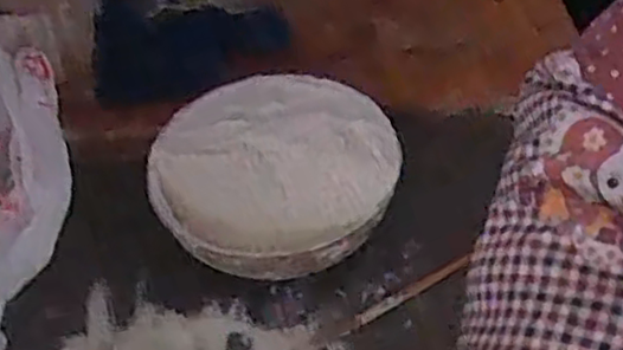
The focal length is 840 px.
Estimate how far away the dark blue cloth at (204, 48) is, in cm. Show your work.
Edges: (95, 44), (290, 44)
Real span ≈ 17.7 cm
Span in the image = 290 − 95 = 195 px
Depth = focal length × real span / span in the image = 840 × 17.7 / 195 = 76.2 cm
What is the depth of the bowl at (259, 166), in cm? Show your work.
Edges: (146, 177), (400, 177)
Real span ≈ 19.5 cm
Span in the image = 400 − 146 = 254 px
Depth = focal length × real span / span in the image = 840 × 19.5 / 254 = 64.5 cm
